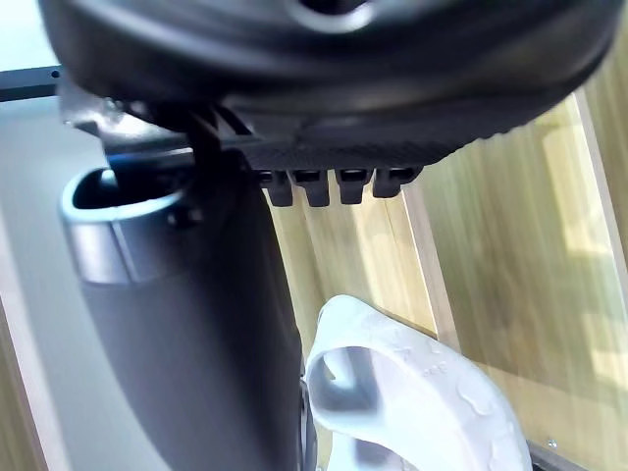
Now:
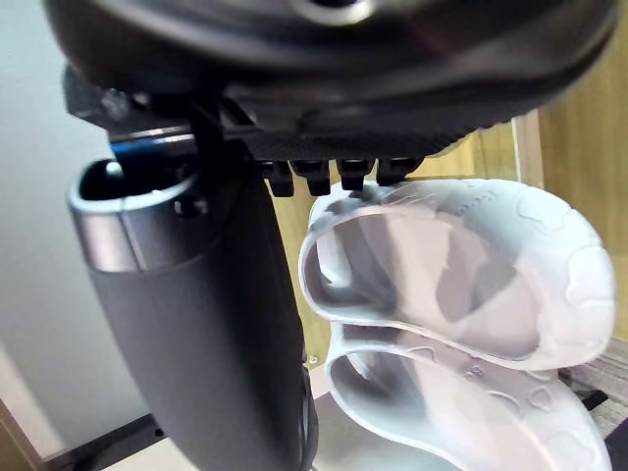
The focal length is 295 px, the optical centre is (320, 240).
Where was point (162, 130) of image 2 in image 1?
moved
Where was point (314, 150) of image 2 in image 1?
on the gripper
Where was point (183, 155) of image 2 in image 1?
on the gripper
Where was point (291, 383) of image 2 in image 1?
on the gripper
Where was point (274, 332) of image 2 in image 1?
on the gripper
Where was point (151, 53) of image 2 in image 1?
on the gripper
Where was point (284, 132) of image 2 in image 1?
on the gripper
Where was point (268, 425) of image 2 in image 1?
on the gripper
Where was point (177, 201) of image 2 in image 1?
on the gripper
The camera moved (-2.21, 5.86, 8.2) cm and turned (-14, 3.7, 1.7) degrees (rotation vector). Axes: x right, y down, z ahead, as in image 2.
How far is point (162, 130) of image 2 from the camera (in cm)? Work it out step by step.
In image 1: it moved, so can't triangulate
Estimated depth ≈ 5.1 cm
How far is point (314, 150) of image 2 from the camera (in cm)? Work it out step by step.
In image 1: it moves with the camera, so can't triangulate
Estimated depth ≈ 6.7 cm
